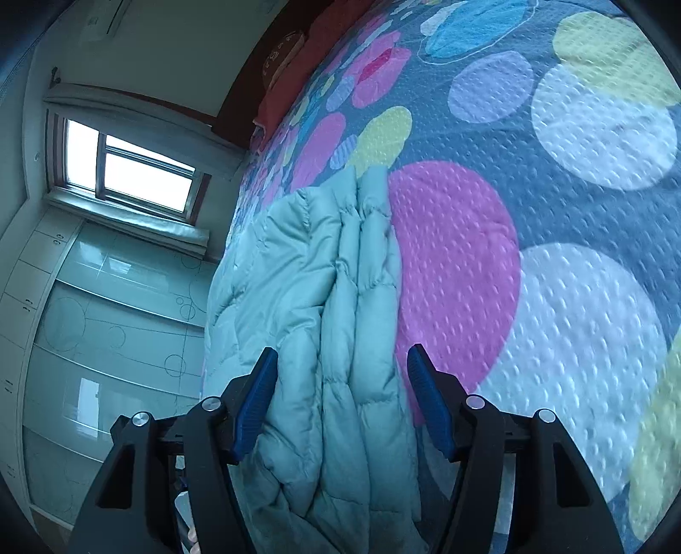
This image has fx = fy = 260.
(1) whether the spot at column 189, row 270 is farther from the viewer than the spot at column 418, row 202
Solution: Yes
(2) Find the distance between the spot at column 249, row 246 and the camera.
Solution: 17.6 cm
(3) How much distance lies between the spot at column 418, row 202 and the spot at column 477, row 111, point to point?
Solution: 7.9 cm
